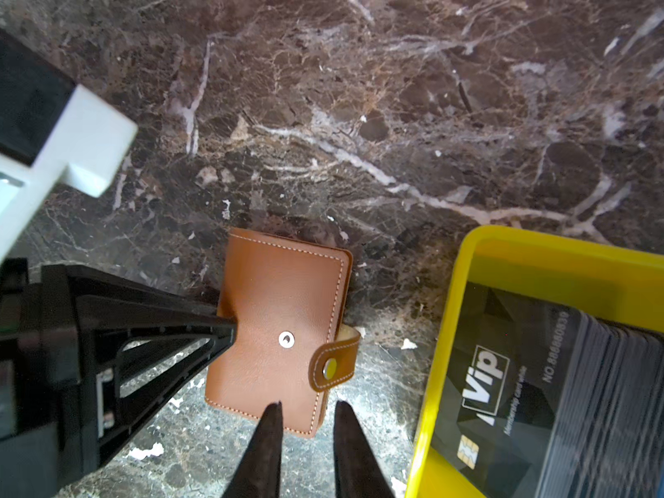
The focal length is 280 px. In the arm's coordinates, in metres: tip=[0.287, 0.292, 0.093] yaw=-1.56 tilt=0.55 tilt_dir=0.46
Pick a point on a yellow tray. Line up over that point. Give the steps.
Yellow tray: at (633, 287)
Spot straight below the gripper: (320, 382)
Offset right in the image ≈ 0.144 m
Offset up in the image ≈ 0.037 m
Image right, in the arm's axes = (cos(yaw), sin(yaw)) = (cos(-1.56), sin(-1.56)) = (0.011, -1.000)
Image up, in the arm's axes = (-sin(yaw), cos(yaw)) = (1.000, 0.011)
Move = offset right × image right + offset up × image up = 0.144 × (0.011, -1.000) + 0.037 × (1.000, 0.011) = (0.039, -0.144) m
Target = tip + move = (0.287, 0.292) + (0.039, -0.144) = (0.326, 0.148) m
Distance to move = √(0.039² + (-0.144)²) = 0.149 m
Already lined up (within 0.02 m)? 0.149 ≥ 0.02, so no
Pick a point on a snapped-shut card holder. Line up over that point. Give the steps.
Snapped-shut card holder: at (290, 357)
Spot straight below the gripper: (320, 382)
Offset right in the image ≈ -0.024 m
Offset up in the image ≈ -0.001 m
Image right, in the arm's axes = (cos(yaw), sin(yaw)) = (cos(-1.56), sin(-1.56)) = (0.011, -1.000)
Image up, in the arm's axes = (-sin(yaw), cos(yaw)) = (1.000, 0.011)
Move = offset right × image right + offset up × image up = -0.024 × (0.011, -1.000) + (-0.001) × (1.000, 0.011) = (-0.001, 0.024) m
Target = tip + move = (0.287, 0.292) + (-0.001, 0.024) = (0.286, 0.316) m
Distance to move = √((-0.001)² + 0.024²) = 0.024 m
Already lined up (within 0.02 m)? 0.024 ≥ 0.02, so no
